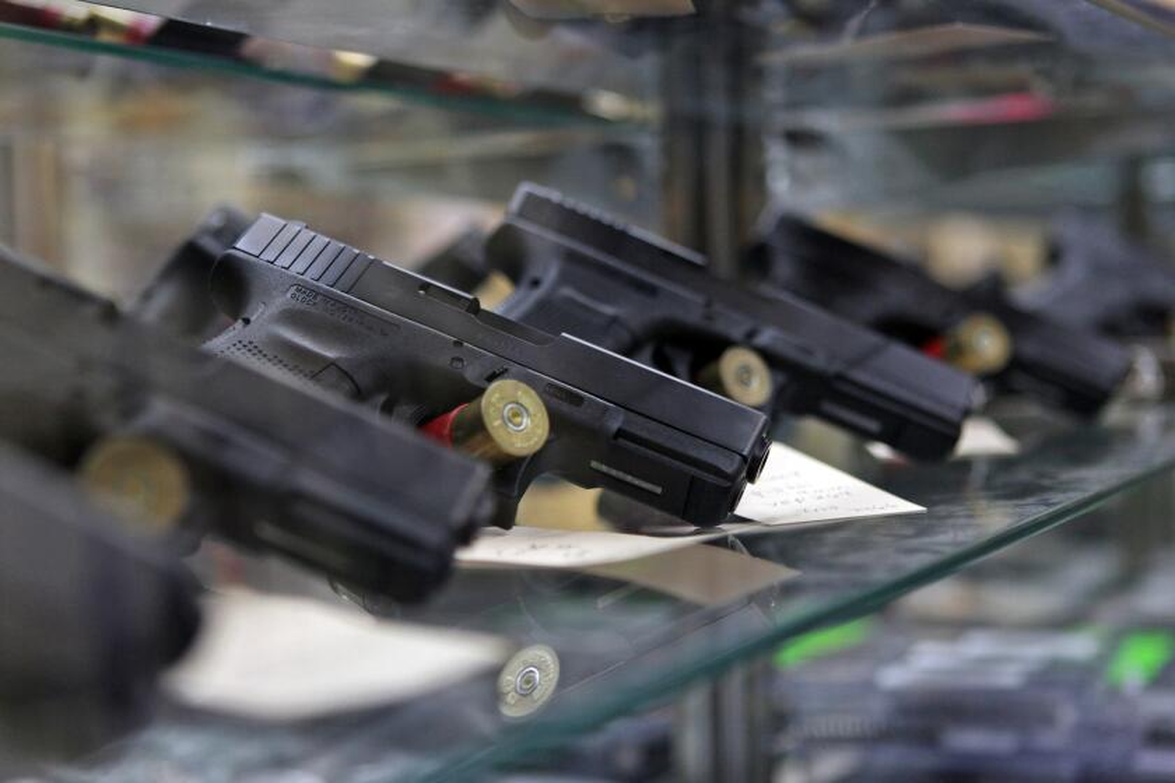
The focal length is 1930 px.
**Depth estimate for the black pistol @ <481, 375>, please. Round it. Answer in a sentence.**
Its depth is about 52 cm.

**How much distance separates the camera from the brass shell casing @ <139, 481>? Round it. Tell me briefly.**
40 cm.

